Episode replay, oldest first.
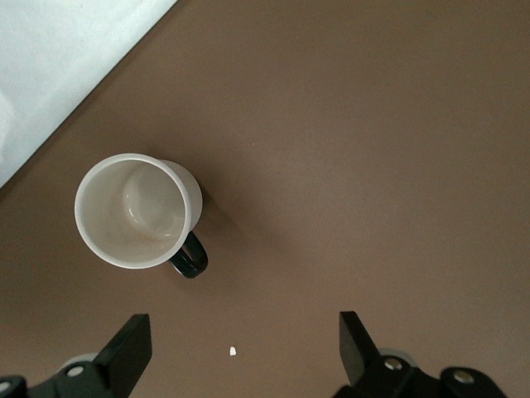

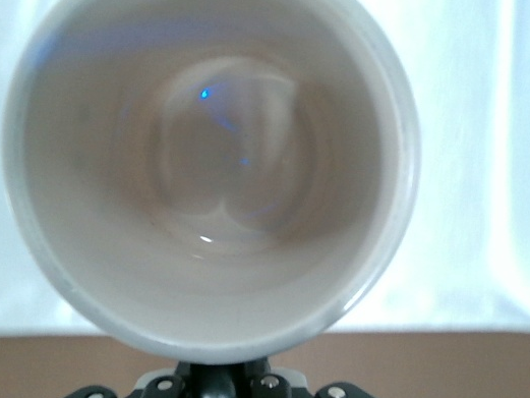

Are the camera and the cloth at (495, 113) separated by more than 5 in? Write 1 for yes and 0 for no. 1
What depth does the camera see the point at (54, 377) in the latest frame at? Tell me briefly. Somewhere near 11 in.
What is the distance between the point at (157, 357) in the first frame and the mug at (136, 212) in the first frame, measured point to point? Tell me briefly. Roughly 7 in.
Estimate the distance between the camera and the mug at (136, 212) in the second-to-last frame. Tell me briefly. Somewhere near 14 in.
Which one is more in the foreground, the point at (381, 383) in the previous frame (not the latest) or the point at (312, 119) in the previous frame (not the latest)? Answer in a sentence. The point at (381, 383) in the previous frame (not the latest) is nearer.
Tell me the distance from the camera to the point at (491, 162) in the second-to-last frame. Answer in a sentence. The camera is 14 in from the point at (491, 162) in the second-to-last frame.
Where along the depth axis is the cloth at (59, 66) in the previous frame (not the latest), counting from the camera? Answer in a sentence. The cloth at (59, 66) in the previous frame (not the latest) sits about 13 in away.
